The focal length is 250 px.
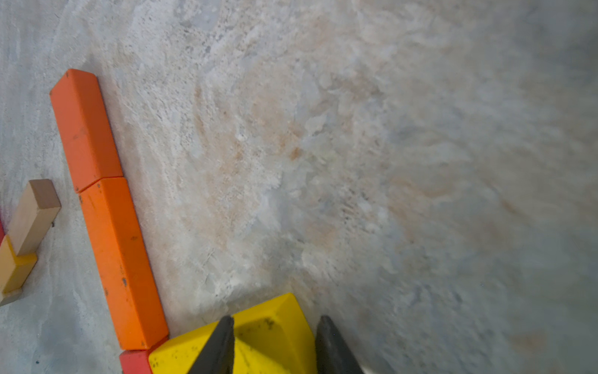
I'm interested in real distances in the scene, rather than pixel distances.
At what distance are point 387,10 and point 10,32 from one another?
0.946ft

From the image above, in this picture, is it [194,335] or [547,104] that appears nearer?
[547,104]

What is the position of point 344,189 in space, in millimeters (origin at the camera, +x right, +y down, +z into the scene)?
(15, 1, 90)

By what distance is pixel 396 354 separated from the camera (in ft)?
0.29

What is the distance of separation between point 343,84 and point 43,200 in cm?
22.1

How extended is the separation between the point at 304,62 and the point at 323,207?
1.94 inches

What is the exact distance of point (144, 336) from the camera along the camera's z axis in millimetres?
124

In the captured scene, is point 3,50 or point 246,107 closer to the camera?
point 246,107

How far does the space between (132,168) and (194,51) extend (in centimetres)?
7.2

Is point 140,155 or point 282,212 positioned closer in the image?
point 282,212

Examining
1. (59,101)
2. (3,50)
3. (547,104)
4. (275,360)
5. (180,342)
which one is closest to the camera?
(547,104)

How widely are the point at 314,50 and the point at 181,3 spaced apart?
7.0 centimetres

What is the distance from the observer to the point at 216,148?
11.1 centimetres

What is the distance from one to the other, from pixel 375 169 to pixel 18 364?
0.43 m

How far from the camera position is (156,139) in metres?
0.13

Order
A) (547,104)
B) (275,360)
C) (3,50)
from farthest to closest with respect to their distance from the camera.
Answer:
(3,50), (275,360), (547,104)

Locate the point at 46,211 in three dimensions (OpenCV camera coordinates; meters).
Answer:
(-0.187, 0.017, 0.169)

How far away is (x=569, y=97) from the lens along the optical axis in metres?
0.07

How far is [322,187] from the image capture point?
0.09m

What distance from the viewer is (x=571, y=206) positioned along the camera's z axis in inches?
2.69

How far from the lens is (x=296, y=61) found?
0.09 meters

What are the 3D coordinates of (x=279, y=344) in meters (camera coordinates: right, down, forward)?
(-0.007, 0.053, 0.090)

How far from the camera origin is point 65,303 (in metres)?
0.19
